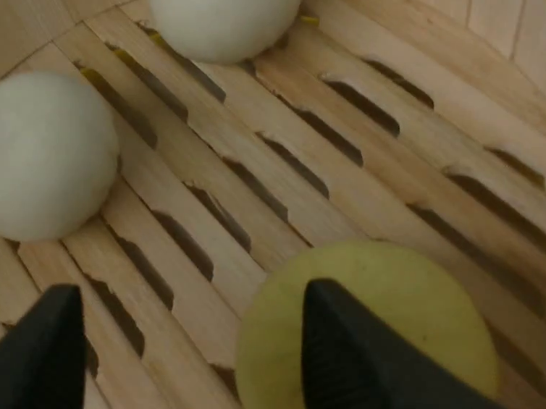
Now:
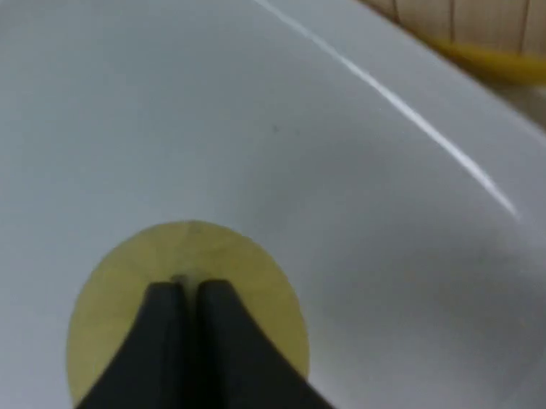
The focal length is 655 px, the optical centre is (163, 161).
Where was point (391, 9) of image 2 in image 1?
out of view
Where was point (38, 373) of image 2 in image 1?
out of view
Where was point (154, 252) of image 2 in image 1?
moved
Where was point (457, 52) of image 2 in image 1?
out of view
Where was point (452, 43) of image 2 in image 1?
out of view
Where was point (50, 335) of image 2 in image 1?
out of view
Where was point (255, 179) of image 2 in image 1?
out of view
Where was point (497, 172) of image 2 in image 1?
out of view
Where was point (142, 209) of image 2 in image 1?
out of view
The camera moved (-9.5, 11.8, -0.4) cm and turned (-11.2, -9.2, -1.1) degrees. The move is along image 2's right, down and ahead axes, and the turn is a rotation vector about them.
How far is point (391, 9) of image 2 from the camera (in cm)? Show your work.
Match in image 1: out of view, so can't triangulate
Estimated depth ≈ 19.9 cm
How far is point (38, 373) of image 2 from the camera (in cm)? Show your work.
Match in image 1: out of view, so can't triangulate
Estimated depth ≈ 21.8 cm
